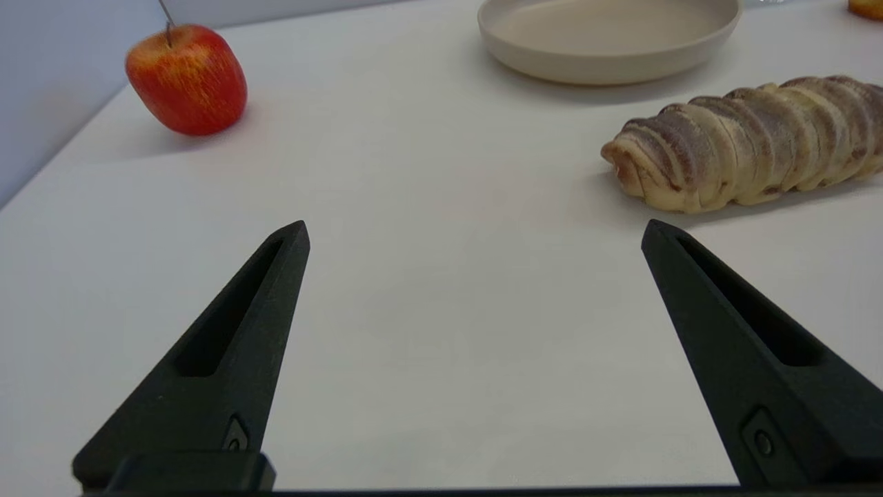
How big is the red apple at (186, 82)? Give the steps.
Actual size ≈ 7.5 cm
Endpoints: (145, 103), (235, 58)
Size in pixels = sqrt((235 - 145)^2 + (103 - 58)^2) = 101 px
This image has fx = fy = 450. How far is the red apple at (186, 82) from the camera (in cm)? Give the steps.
Distance = focal length * actual size / size in pixels = 450 * 7.5 / 101 = 33.4 cm
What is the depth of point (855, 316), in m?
0.188
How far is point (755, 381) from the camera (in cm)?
7.7
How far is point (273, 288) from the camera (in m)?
0.094
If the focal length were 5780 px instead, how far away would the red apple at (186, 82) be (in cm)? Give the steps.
Distance = focal length * actual size / size in pixels = 5780 * 7.5 / 101 = 429.2 cm
